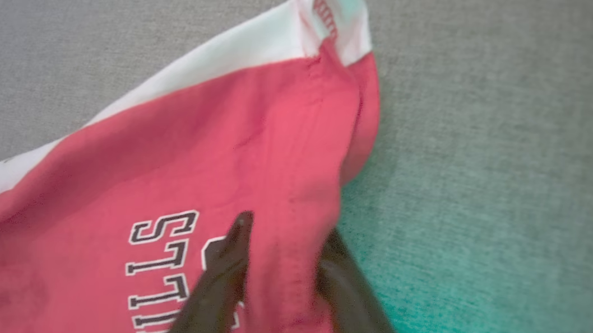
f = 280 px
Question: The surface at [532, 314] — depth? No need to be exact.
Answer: The surface at [532, 314] appears at a camera distance of 7 centimeters.

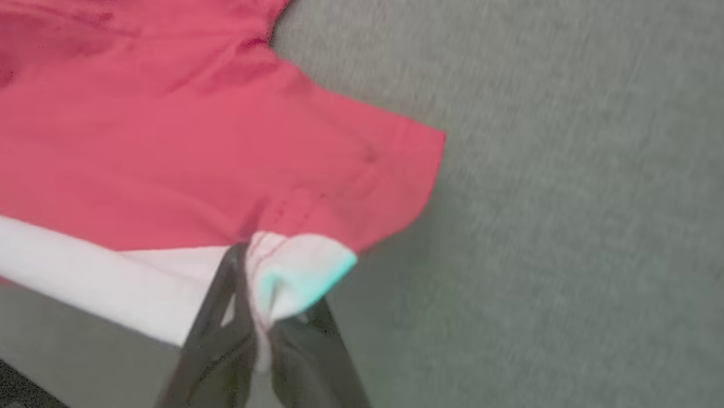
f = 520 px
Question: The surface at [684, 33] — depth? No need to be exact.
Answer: The surface at [684, 33] appears at a camera distance of 21 centimeters.

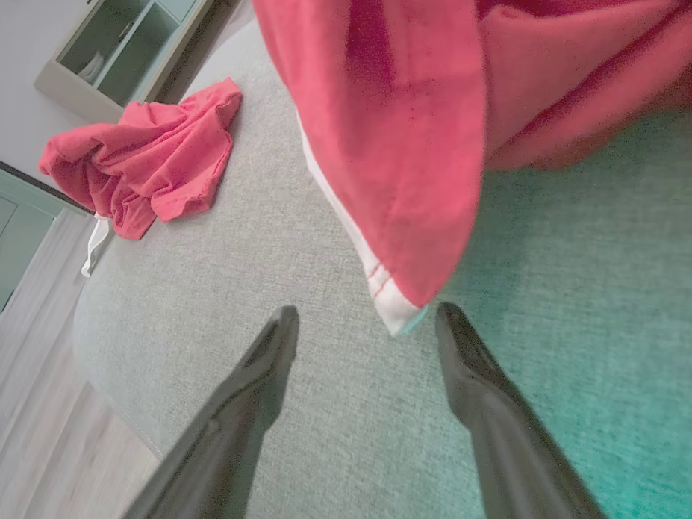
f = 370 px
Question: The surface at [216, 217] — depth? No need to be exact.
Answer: The surface at [216, 217] appears at a camera distance of 26 centimeters.

